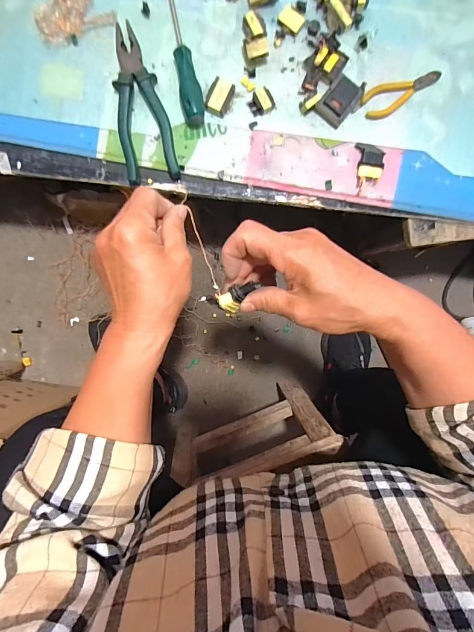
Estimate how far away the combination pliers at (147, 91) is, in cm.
46.9
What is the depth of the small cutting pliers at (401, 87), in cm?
46.5
